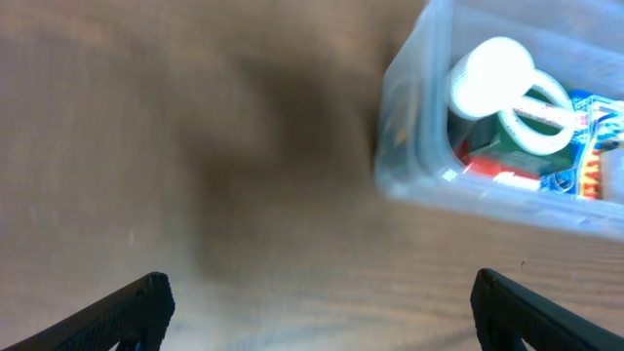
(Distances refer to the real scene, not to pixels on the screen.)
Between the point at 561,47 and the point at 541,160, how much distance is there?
8.9cm

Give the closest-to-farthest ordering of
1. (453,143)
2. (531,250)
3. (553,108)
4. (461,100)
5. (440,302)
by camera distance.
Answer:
(461,100), (453,143), (553,108), (440,302), (531,250)

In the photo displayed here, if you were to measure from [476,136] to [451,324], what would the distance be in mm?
136

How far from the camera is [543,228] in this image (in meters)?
0.261

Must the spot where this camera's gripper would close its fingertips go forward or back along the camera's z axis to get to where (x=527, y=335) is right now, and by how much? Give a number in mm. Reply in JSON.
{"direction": "back", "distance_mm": 24}

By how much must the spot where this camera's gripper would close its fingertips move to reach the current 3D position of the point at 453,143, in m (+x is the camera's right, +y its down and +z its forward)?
(0.076, -0.051, 0.075)

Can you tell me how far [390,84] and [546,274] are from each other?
0.650 feet

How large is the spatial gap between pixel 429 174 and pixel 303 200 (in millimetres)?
96

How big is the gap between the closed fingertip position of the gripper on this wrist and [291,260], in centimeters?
12.5

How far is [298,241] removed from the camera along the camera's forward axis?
221mm

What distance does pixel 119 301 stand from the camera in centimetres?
7.3

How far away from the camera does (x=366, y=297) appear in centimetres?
22.1

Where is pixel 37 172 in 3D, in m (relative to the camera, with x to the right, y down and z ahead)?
(-0.175, -0.003, 0.198)

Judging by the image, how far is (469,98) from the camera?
0.145 m

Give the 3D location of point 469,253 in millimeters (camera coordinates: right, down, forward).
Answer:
(120, 60, 244)

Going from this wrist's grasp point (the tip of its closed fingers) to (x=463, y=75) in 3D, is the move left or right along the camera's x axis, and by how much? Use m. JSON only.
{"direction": "right", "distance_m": 0.069}

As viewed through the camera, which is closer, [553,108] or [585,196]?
[553,108]

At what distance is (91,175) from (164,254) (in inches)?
2.78

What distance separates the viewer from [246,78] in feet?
0.783

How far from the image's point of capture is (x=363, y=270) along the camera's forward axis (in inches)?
8.86

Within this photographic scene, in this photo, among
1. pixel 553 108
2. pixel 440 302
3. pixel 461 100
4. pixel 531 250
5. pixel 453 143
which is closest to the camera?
pixel 461 100

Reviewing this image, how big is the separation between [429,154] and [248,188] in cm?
12.5

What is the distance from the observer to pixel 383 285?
0.226 meters

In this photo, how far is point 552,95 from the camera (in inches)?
7.99

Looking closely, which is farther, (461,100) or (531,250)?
(531,250)

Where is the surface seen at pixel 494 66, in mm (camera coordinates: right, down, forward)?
(79, -48, 138)
